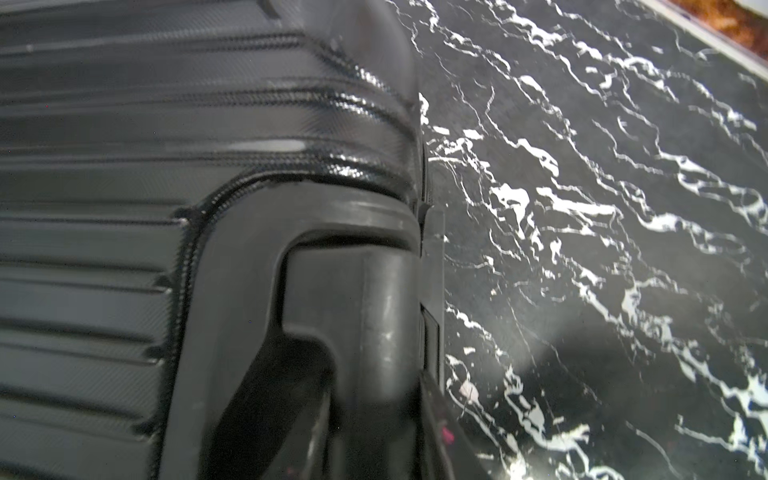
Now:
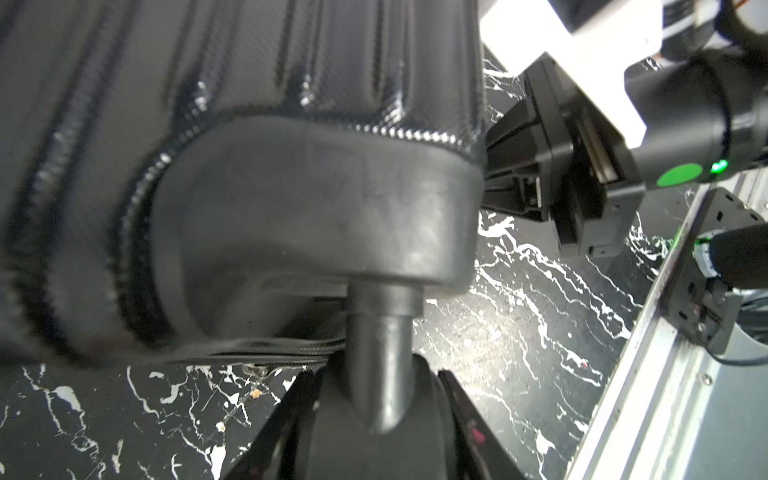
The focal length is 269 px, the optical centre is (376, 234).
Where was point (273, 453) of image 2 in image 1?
on the gripper
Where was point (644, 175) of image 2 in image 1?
out of view
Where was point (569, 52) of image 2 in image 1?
out of view
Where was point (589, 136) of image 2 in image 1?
out of view
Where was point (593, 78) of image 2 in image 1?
out of view
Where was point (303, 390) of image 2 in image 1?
on the gripper
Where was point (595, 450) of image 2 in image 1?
out of view
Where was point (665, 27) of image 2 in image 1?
out of view
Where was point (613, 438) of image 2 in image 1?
out of view
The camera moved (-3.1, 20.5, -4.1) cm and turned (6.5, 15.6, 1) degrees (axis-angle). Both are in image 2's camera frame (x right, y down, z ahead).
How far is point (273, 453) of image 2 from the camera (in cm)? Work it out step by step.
Match in image 1: it moves with the camera, so can't triangulate
Depth by eye ≈ 6.1 cm
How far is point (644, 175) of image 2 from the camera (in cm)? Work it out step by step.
Match in image 1: out of view, so can't triangulate
Depth by eye ≈ 12.3 cm
